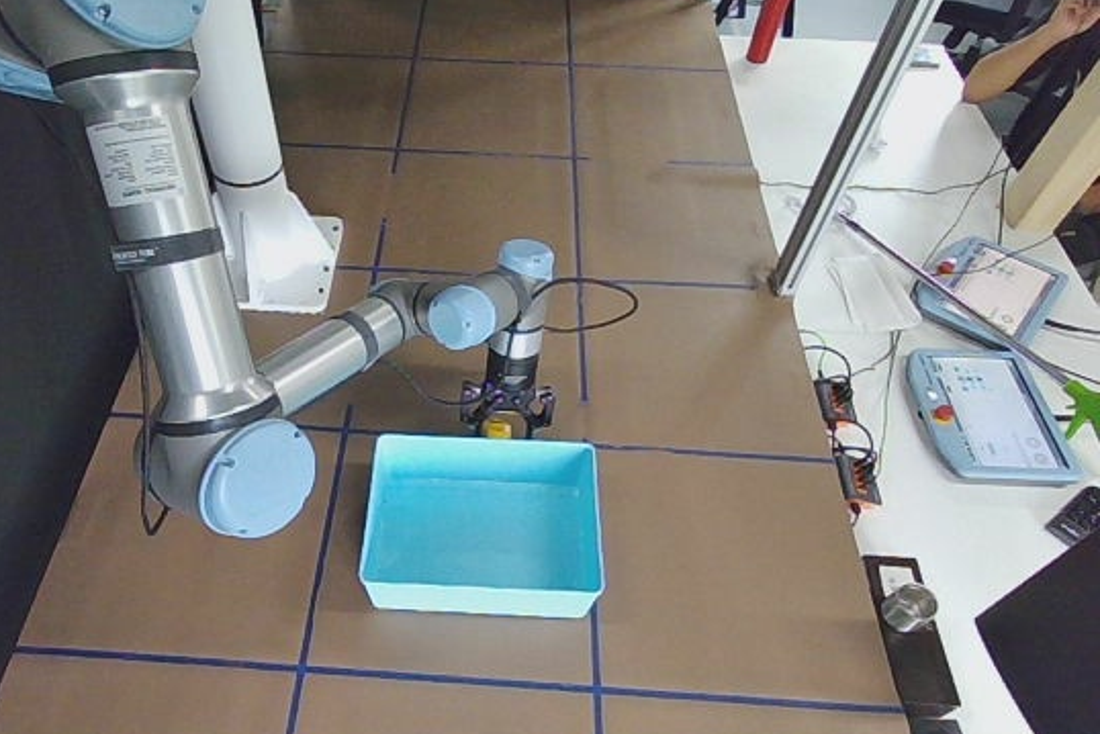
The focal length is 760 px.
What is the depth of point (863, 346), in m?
1.505
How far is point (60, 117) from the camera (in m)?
0.611
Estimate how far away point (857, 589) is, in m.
1.090
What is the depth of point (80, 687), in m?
1.008
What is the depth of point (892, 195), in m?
1.789
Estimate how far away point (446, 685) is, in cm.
100.9
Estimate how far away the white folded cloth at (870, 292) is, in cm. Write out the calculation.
Opposite edges: (825, 292), (914, 292)
Physical span ≈ 17.5 cm
Apparent span = 914 - 825 = 89 px
Depth = focal length * physical span / apparent span = 760 * 17.5 / 89 = 149.4 cm
